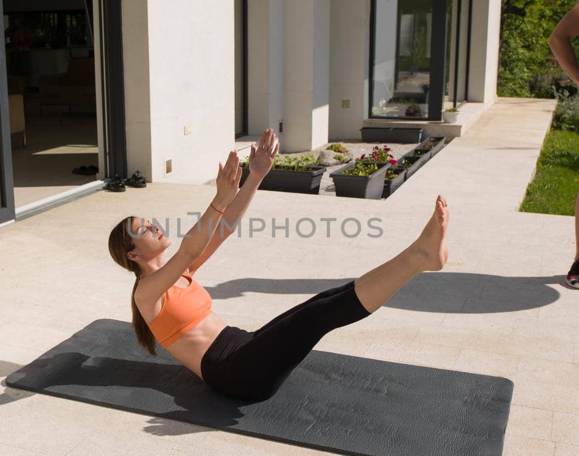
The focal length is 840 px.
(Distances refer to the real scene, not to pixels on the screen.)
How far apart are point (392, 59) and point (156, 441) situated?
986 centimetres

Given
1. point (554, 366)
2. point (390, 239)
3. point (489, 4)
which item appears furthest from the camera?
point (489, 4)

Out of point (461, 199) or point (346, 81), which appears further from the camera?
point (346, 81)

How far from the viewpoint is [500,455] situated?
284 centimetres

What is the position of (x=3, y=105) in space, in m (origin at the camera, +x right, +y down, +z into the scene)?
(-2.01, -0.86, 5.81)

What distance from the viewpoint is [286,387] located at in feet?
10.9

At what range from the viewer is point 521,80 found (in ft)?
65.1

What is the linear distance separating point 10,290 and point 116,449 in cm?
194

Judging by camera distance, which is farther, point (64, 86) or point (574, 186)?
point (64, 86)

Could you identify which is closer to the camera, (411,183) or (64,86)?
(411,183)

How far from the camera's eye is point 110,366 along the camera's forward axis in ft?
11.6

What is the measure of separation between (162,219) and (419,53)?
6.81 metres

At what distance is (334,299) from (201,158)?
593 centimetres

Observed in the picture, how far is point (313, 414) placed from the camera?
310cm

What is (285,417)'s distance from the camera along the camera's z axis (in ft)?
10.1

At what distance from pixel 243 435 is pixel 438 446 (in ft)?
2.22

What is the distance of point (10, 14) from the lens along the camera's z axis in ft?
54.8

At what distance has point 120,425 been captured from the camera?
3.04 meters

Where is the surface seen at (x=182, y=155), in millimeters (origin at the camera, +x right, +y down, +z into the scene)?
(-1048, -711, 8179)

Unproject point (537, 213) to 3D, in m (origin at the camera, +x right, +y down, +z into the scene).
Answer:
(2.14, -0.13, 7.36)

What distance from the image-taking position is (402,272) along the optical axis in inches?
110

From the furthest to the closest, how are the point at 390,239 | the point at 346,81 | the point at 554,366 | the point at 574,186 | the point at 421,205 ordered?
the point at 346,81 → the point at 574,186 → the point at 421,205 → the point at 390,239 → the point at 554,366

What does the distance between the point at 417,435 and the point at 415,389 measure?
387 mm
